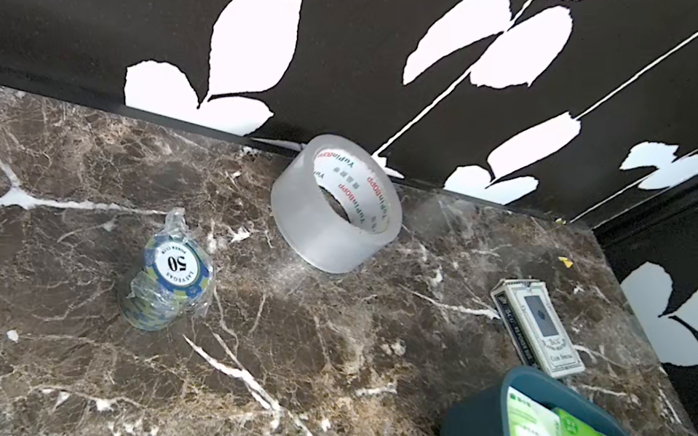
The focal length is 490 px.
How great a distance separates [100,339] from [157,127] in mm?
177

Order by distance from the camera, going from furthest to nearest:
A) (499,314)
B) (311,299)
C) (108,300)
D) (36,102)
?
(499,314) > (311,299) > (36,102) > (108,300)

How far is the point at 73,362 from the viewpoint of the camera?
0.770 feet

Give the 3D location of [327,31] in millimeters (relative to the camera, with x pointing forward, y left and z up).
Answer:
(414, 22, 134)

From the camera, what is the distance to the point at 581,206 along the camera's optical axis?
0.81 meters

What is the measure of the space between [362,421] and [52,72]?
0.34 metres

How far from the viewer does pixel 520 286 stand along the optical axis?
1.839 ft

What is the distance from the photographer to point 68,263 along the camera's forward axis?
0.26 metres

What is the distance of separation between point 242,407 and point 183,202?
0.15 metres

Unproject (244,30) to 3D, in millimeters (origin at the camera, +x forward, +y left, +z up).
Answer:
(384, 82, 132)

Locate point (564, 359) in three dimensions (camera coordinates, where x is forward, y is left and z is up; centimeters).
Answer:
(54.2, -19.6, -13.2)

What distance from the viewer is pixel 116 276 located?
0.28 m

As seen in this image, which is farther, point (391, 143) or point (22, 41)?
point (391, 143)

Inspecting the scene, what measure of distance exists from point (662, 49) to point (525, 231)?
0.21 metres

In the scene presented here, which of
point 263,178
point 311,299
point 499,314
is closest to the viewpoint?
point 311,299

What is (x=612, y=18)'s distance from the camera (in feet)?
1.68

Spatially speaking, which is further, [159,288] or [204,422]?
[204,422]

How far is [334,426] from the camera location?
1.106ft

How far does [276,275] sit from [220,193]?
0.244ft

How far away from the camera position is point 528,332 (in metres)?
0.53

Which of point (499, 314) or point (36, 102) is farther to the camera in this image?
point (499, 314)

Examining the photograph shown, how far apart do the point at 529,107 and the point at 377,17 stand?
0.22 metres

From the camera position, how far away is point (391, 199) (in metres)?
0.45
